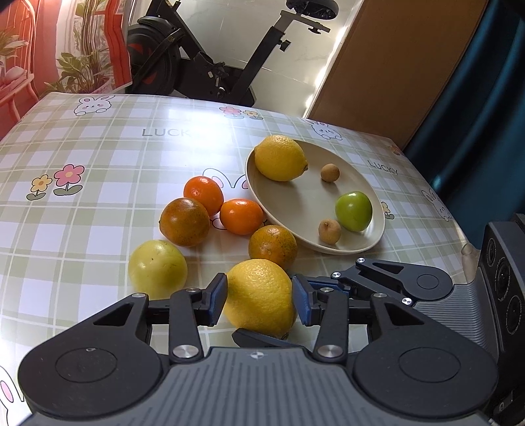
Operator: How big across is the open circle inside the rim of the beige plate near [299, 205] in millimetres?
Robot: 181
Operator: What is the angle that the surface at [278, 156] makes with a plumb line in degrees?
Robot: 27
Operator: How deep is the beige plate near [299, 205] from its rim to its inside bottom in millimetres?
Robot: 23
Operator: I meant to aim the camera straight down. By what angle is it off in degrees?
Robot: 45
